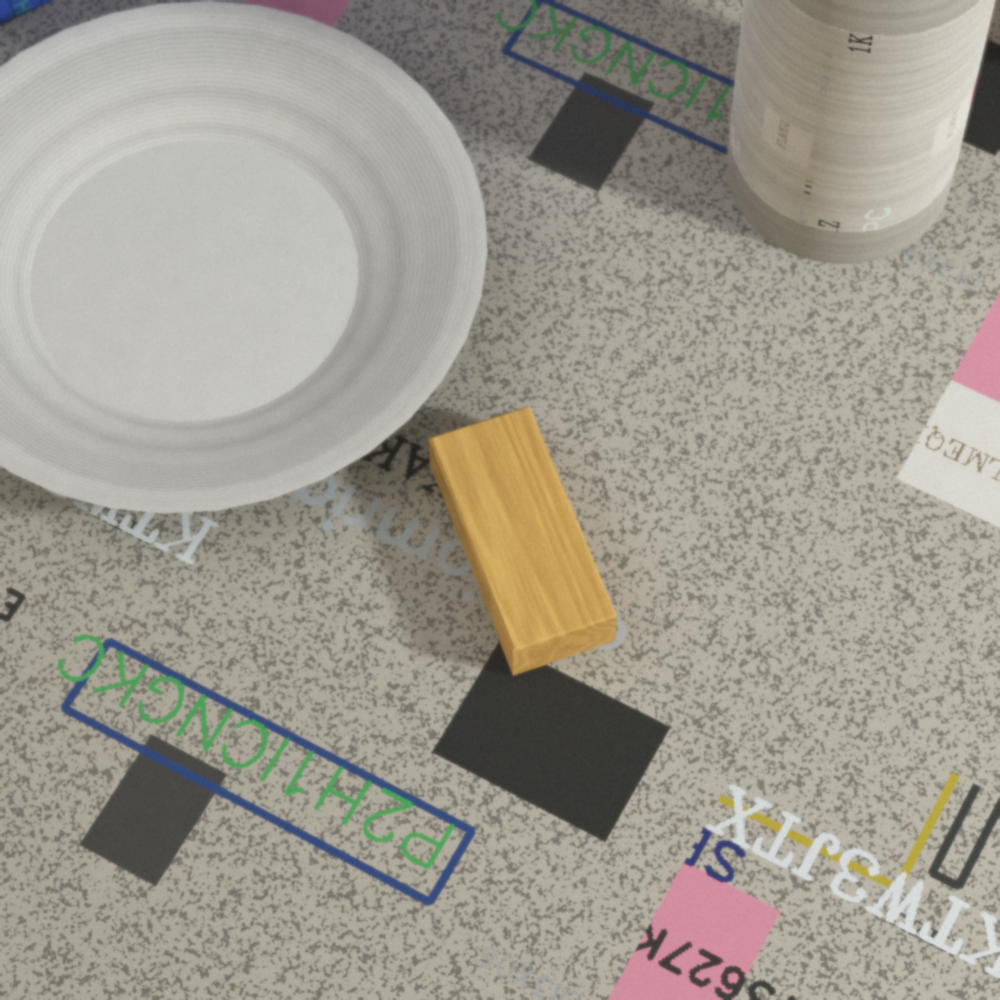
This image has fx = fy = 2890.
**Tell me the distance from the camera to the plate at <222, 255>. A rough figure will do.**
718 mm

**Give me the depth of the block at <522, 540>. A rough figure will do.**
670 mm

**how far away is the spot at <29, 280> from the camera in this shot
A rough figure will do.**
715 mm

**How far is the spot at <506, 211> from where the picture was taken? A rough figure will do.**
728 mm

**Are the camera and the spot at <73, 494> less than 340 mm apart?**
no

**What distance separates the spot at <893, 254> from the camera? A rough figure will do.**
721 mm

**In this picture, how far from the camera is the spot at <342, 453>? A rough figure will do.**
676 mm

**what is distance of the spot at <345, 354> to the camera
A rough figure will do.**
702 mm

